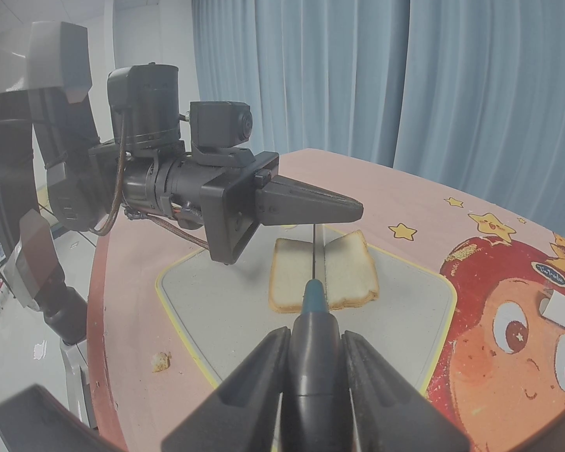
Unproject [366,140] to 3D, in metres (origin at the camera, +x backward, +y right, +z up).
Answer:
(-0.922, 0.415, 0.437)

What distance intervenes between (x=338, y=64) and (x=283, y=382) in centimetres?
124.1

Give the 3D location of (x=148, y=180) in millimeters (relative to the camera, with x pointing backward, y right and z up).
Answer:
(-144, -105, 35)

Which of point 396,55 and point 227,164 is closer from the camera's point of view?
point 227,164

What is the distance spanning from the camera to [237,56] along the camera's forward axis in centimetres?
151.3

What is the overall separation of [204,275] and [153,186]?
0.106m

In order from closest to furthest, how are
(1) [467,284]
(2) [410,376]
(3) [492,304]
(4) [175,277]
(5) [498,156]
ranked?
(2) [410,376]
(3) [492,304]
(1) [467,284]
(4) [175,277]
(5) [498,156]

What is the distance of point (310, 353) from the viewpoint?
0.233 feet

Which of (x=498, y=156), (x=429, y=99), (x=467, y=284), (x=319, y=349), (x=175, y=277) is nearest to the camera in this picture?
(x=319, y=349)

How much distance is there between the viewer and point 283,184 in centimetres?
14.5

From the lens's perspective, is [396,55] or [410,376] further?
[396,55]

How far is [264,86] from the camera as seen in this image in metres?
1.408

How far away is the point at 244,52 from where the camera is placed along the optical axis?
1.424 m

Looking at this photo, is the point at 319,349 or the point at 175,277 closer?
the point at 319,349

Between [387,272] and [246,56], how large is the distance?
198.3 centimetres

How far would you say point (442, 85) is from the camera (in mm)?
538

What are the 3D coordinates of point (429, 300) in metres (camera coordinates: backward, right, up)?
(-0.142, 0.126, -0.067)

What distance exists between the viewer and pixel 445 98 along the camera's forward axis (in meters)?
0.545

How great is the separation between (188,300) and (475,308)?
27.0cm

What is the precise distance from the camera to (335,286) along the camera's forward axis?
6.43 inches

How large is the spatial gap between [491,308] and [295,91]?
1439 millimetres

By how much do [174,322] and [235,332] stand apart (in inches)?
2.45

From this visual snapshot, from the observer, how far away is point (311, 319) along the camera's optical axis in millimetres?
83
